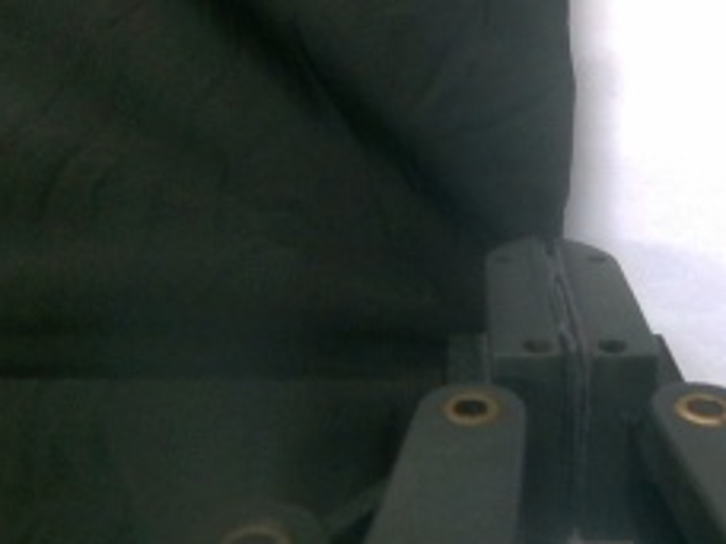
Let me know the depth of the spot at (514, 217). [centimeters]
13.6 cm
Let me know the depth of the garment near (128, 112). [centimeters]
19.3 cm
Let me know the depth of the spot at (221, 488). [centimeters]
12.3 cm
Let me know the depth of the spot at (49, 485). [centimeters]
13.8 cm
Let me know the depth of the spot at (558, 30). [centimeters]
16.3 cm
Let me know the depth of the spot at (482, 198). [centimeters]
14.2 cm
